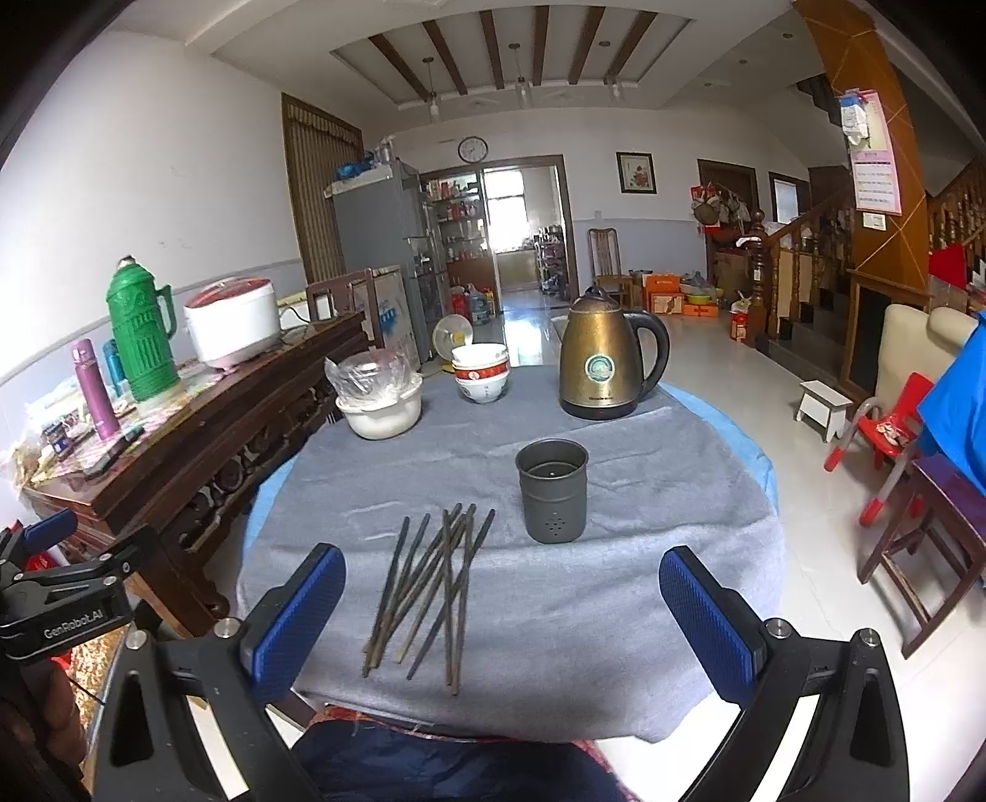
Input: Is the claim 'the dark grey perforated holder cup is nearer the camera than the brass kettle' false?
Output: no
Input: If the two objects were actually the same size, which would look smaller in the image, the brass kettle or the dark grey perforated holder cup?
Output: the brass kettle
